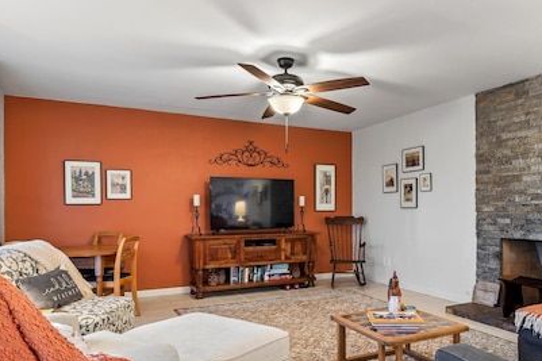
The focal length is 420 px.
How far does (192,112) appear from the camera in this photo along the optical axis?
19.4ft

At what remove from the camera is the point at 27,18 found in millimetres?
3200

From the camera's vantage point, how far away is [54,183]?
211 inches

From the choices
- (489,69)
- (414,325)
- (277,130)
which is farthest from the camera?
(277,130)

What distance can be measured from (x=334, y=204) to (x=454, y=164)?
7.53 ft

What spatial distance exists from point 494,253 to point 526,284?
2.05 ft

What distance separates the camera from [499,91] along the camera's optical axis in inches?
173

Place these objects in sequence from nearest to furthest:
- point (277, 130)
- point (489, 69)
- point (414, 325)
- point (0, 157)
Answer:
point (414, 325)
point (489, 69)
point (0, 157)
point (277, 130)

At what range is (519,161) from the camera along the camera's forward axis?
4.12 meters

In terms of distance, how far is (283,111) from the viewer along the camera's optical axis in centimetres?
381

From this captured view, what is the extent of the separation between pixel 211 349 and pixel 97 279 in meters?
2.68

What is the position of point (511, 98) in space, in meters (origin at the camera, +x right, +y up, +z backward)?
(2.54, 0.87, -4.25)

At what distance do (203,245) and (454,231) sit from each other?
3.18 metres

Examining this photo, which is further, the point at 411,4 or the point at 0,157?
the point at 0,157

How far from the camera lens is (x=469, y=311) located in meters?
4.03

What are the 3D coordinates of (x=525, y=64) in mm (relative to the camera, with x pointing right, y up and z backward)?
(2332, 1060, -3708)

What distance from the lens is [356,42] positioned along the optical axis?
3.34 meters

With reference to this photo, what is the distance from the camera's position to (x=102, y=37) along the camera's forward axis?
3.47 meters

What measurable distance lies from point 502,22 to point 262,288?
440 centimetres

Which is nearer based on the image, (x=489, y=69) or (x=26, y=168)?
(x=489, y=69)

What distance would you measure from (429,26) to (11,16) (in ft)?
9.47

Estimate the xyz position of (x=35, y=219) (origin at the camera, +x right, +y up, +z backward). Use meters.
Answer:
(-2.74, -0.49, -5.27)
